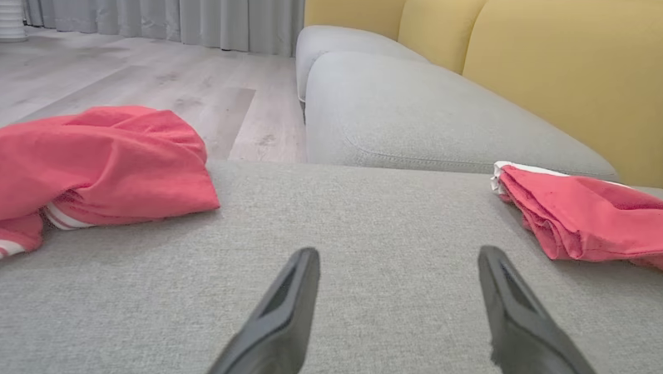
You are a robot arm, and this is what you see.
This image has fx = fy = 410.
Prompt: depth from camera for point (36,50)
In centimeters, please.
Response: Approx. 268.3 cm

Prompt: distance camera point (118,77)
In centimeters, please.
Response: Approx. 230.7 cm

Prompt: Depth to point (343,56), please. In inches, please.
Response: Approx. 55.9 in

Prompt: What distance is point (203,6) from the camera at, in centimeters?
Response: Approx. 348.5 cm

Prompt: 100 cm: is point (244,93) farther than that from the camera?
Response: Yes

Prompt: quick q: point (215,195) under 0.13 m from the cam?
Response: No

